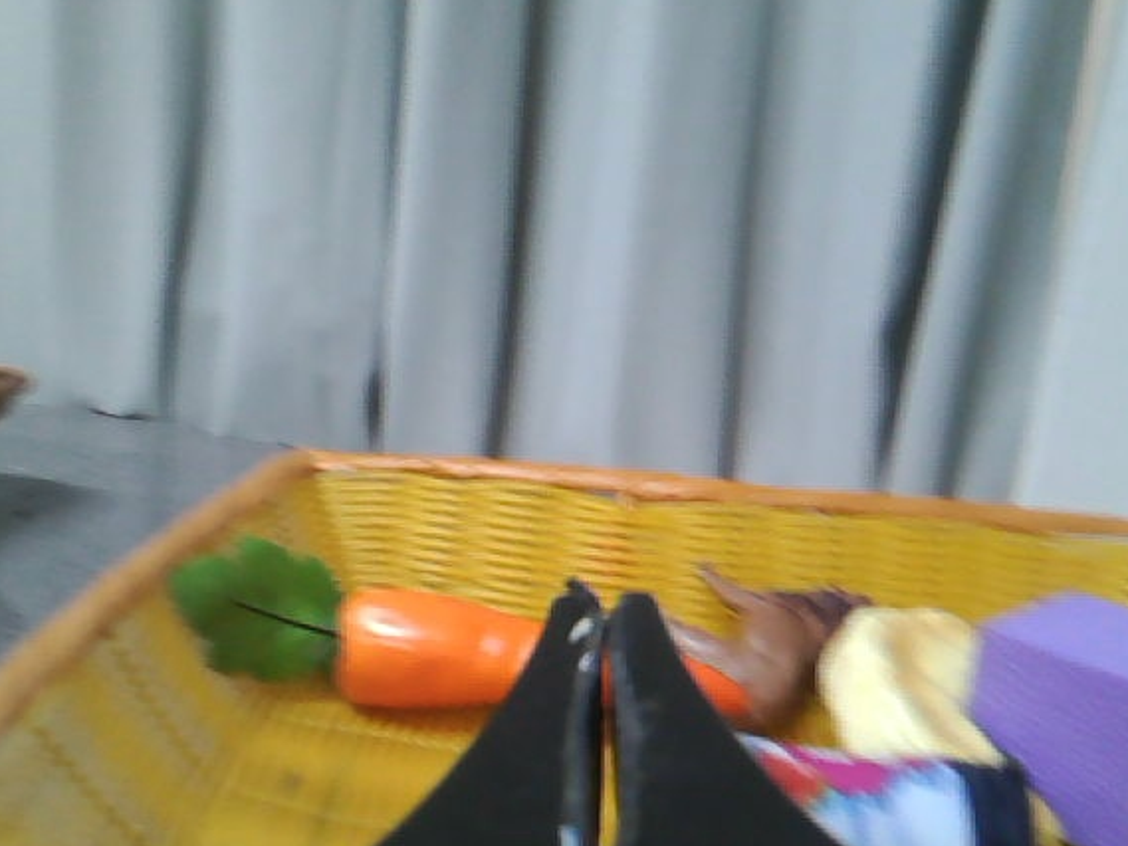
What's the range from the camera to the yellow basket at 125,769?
The yellow basket at 125,769 sits about 25.3 centimeters away.

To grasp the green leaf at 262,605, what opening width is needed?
Best guess: 5.0 centimeters.

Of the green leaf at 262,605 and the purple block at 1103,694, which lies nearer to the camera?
The purple block is the nearer one.

